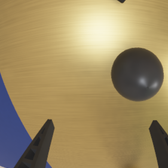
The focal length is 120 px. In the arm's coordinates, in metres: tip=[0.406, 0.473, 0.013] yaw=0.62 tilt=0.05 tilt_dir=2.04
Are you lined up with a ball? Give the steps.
Ball: pixel (137, 74)
Going straight down, the gripper lands at: (100, 85)
Gap right in the image ≈ 0.031 m
Gap up in the image ≈ 0.047 m
Image right, in the arm's axes = (cos(yaw), sin(yaw)) = (cos(0.62), sin(0.62)) = (0.814, 0.581)
Image up, in the arm's axes = (-sin(yaw), cos(yaw)) = (-0.581, 0.814)
Move = gap right × image right + gap up × image up = 0.031 × (0.814, 0.581) + 0.047 × (-0.581, 0.814) = (-0.002, 0.056) m
Target = tip + move = (0.406, 0.473) + (-0.002, 0.056) = (0.404, 0.529) m
Distance to move = √((-0.002)² + 0.056²) = 0.056 m
Lined up (within 0.02 m)? 0.056 ≥ 0.02, so no
